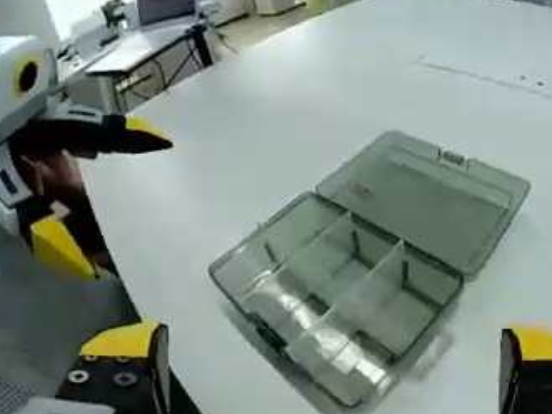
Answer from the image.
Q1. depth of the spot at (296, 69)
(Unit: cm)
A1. 67.1 centimeters

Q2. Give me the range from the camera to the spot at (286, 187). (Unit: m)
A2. 0.406 meters

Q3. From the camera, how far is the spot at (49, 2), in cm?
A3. 293.2 centimeters

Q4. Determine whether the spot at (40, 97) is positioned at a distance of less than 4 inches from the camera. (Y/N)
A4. N

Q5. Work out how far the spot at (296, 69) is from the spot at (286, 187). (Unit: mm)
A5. 368 millimeters

